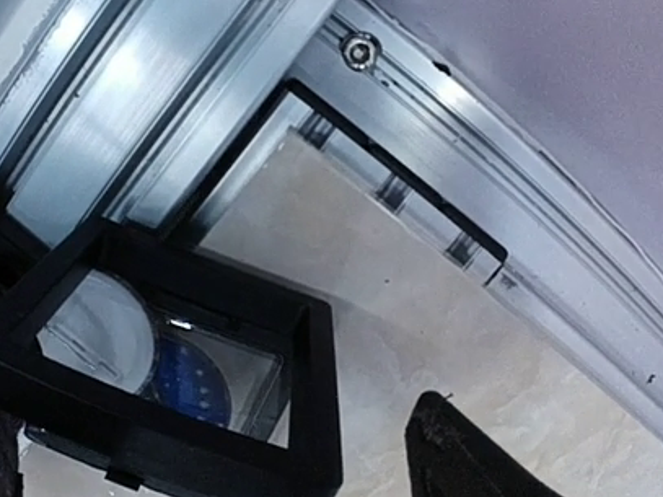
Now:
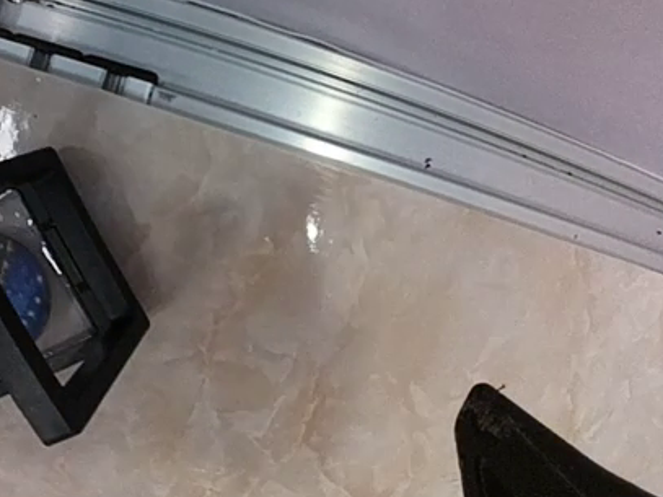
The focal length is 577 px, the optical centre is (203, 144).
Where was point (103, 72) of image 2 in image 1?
[459, 234]
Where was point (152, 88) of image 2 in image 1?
[498, 268]
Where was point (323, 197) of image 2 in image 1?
[598, 432]
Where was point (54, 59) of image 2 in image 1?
[410, 196]
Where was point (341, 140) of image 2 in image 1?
[601, 340]
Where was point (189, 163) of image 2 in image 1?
[515, 377]
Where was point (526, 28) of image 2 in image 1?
out of view
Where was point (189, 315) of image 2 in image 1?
out of view
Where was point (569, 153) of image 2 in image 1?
out of view
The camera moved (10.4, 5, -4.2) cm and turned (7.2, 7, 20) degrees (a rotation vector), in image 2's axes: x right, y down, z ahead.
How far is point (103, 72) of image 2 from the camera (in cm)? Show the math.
Match in image 1: (459, 234)
Lens distortion: too large to triangulate
Depth ≈ 21.3 cm
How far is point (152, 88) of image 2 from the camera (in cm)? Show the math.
Match in image 1: (498, 268)
Lens distortion: too large to triangulate
Depth ≈ 21.4 cm
